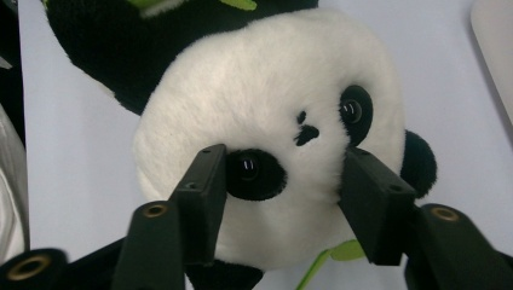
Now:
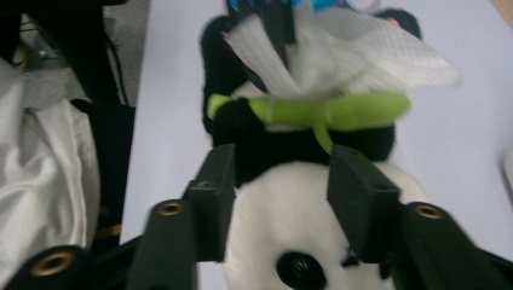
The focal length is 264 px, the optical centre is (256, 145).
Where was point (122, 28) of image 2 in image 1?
out of view
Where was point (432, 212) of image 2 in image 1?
on the gripper
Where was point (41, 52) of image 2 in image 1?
out of view
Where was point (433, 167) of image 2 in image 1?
[385, 45]
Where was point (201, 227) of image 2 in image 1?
on the gripper
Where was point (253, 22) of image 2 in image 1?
out of view
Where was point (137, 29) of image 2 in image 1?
out of view
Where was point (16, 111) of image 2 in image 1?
out of view
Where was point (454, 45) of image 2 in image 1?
out of view
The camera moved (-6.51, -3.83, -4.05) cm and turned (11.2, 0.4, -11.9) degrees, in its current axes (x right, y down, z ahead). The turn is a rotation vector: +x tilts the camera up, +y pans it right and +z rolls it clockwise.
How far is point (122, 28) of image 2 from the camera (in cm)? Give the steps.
In image 1: out of view, so can't triangulate
Depth ≈ 135.1 cm
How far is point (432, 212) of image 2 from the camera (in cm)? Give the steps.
In image 1: it moves with the camera, so can't triangulate
Depth ≈ 6.5 cm
